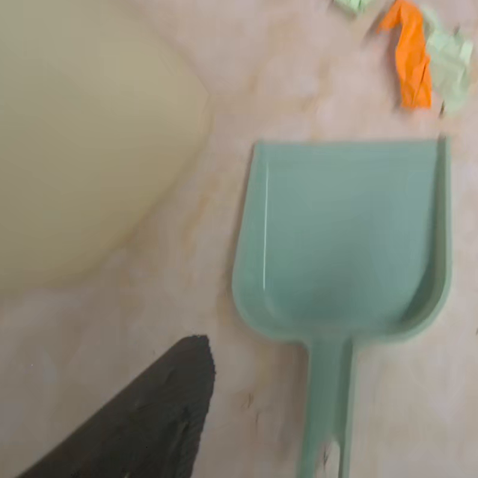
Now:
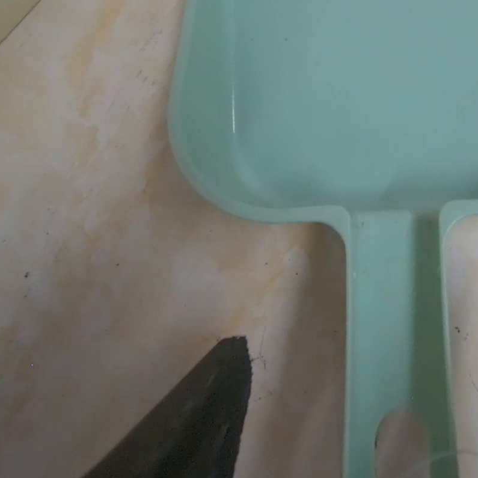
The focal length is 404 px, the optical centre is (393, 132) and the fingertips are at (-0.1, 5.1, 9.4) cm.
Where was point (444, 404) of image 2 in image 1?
[348, 436]
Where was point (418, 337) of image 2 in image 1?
[338, 406]
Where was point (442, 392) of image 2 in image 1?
[348, 431]
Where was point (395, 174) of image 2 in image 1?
[344, 311]
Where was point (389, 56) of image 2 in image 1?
[347, 241]
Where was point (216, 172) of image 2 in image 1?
[253, 308]
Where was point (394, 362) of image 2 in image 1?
[327, 417]
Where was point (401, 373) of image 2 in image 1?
[330, 423]
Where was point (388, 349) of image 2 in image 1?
[325, 410]
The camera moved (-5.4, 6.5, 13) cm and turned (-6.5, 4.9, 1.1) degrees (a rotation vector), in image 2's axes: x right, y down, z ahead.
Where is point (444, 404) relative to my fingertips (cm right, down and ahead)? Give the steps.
Same point in image 1: (348, 436)
Lens distortion: small
Corrected for the turn = (348, 436) rotated by (6.5, -4.9, -1.1) degrees = (322, 374)
Shift in x = 322 − 444 = -122 px
Pixels from centre = 322 − 393 = -71 px
Depth = (focal length × move right − pixels from centre × move ahead) / shift = (404 × (-5.4) − (-71) × 13) / (-122) = (-2181.6 − (-923)) / (-122) = -1258.6 / (-122) = 10.3 cm
Right of the camera ≈ 1.3 cm
Down from the camera ≈ 6.5 cm
From the fingertips = (right, down, depth) − fingertips = (1.3, 6.5, 10.3) − (-0.1, 5.1, 9.4) = (1.4, 1.4, 0.9) cm
Between the fingers? maybe
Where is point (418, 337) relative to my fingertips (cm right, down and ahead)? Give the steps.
Same point in image 1: (338, 406)
Lens distortion: small
Corrected for the turn = (338, 406) rotated by (6.5, -4.9, -1.1) degrees = (312, 348)
Shift in x = 312 − 418 = -106 px
Pixels from centre = 312 − 393 = -81 px
Depth = (focal length × move right − pixels from centre × move ahead) / shift = (404 × (-5.4) − (-81) × 13) / (-106) = (-2181.6 − (-1053)) / (-106) = -1128.6 / (-106) = 10.6 cm
Right of the camera ≈ 0.7 cm
Down from the camera ≈ 5.1 cm
From the fingertips = (right, down, depth) − fingertips = (0.7, 5.1, 10.6) − (-0.1, 5.1, 9.4) = (0.8, 0.0, 1.2) cm
Between the fingers? maybe
